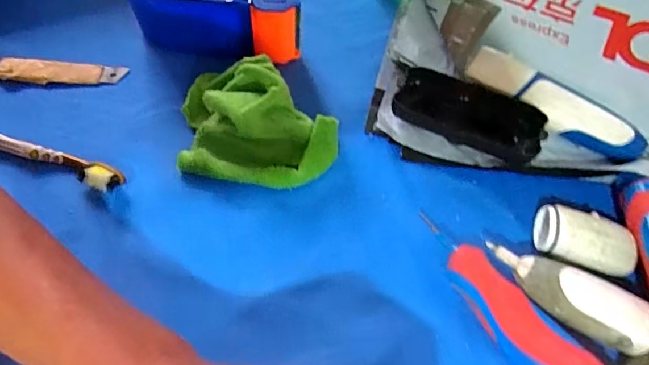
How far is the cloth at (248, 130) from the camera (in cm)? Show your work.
Edge pixels: (186, 120), (338, 121)
Physical size: about 11.5 cm
Apparent size = sqrt((338 - 186)^2 + (121 - 120)^2) = 152 px
Focal length: about 440 px
Distance from the camera = focal length * physical size / apparent size = 440 * 11.5 / 152 = 33.3 cm
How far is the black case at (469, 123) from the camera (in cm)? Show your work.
Edge pixels: (398, 88), (541, 142)
Physical size: about 12.0 cm
Apparent size = sqrt((541 - 398)^2 + (142 - 88)^2) = 153 px
Distance from the camera = focal length * physical size / apparent size = 440 * 12.0 / 153 = 34.5 cm
